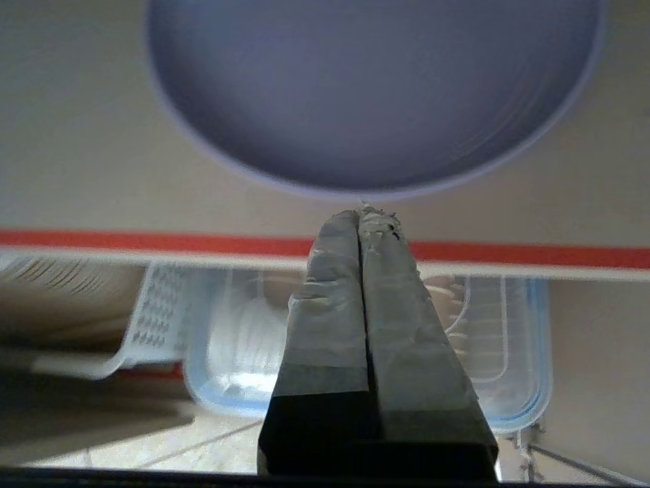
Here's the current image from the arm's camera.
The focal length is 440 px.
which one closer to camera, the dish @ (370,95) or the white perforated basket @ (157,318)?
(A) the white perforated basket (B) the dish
(B) the dish

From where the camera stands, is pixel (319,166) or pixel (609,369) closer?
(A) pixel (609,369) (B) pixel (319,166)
(B) pixel (319,166)

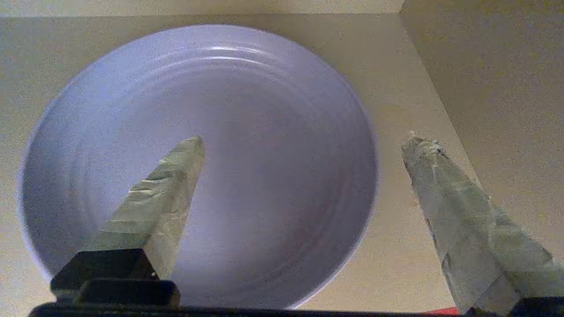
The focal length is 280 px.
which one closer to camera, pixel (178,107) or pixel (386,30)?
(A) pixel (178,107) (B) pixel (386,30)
(A) pixel (178,107)

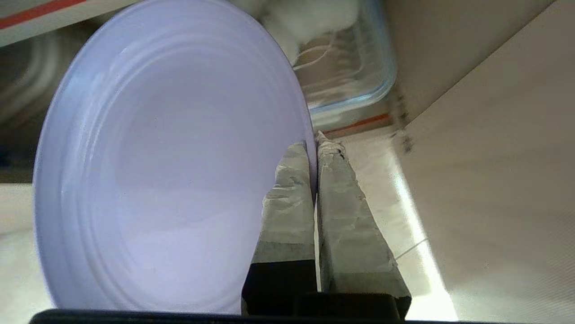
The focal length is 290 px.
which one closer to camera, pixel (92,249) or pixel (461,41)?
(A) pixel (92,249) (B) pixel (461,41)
(A) pixel (92,249)

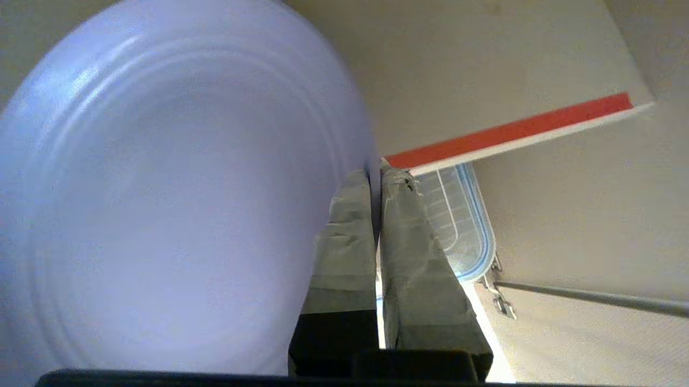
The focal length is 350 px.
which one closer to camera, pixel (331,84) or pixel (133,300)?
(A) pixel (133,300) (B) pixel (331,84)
(B) pixel (331,84)

